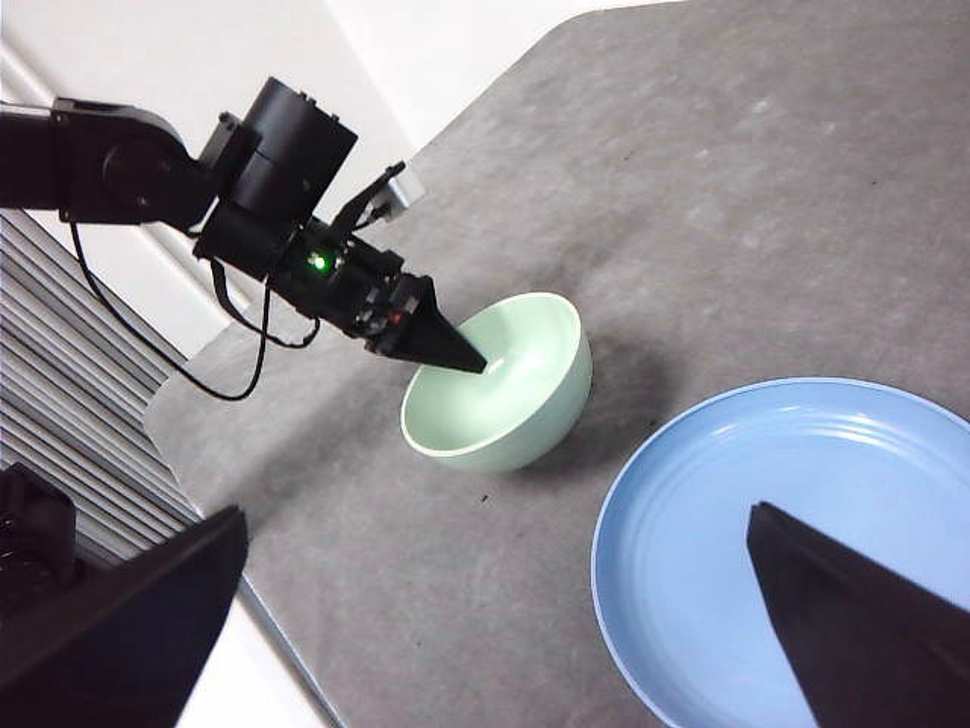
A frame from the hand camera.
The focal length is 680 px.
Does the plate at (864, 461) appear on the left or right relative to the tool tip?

I'm going with right.

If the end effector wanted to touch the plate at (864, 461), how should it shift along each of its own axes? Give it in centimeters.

You'd move 18.6 centimeters to the right, 10.1 centimeters down and 20.2 centimeters forward.

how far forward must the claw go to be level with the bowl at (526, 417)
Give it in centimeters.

Roughly 24.5 centimeters ahead of the tips.

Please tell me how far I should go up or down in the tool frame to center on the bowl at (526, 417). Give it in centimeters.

In gripper coordinates, the vertical correction needed to align with the bowl at (526, 417) is 9.7 centimeters down.

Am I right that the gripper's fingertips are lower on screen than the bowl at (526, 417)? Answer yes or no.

Yes.

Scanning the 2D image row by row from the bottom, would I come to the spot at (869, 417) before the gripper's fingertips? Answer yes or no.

No.

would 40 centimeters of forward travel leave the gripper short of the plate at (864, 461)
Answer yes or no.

no

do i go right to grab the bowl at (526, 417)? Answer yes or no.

yes

